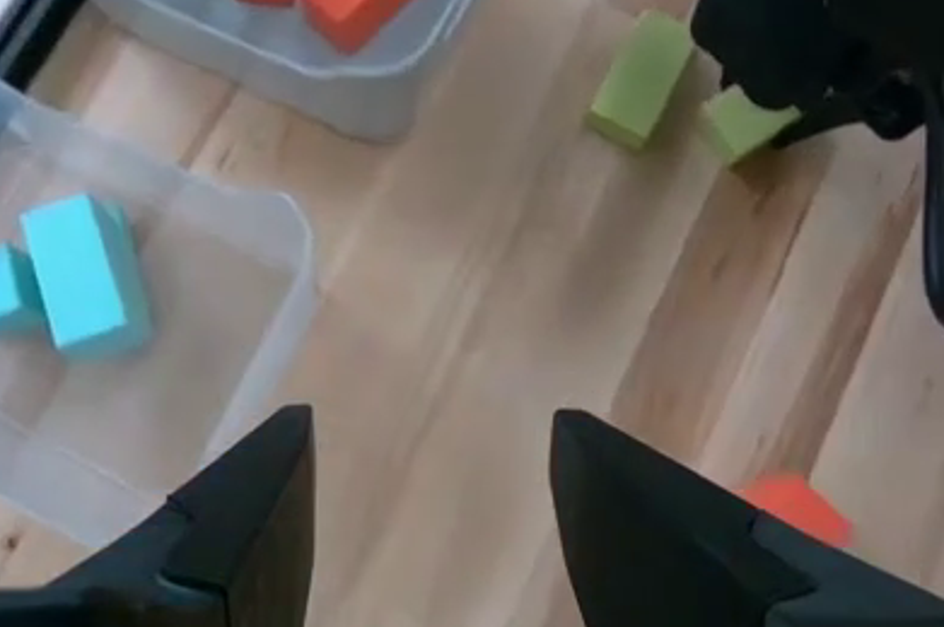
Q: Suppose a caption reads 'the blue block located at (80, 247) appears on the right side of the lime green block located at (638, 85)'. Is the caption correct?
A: no
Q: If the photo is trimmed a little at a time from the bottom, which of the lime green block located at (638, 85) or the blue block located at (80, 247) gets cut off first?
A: the blue block
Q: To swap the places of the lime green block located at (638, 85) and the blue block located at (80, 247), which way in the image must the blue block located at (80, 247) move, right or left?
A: right
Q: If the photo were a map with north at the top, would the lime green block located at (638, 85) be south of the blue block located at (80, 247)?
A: no
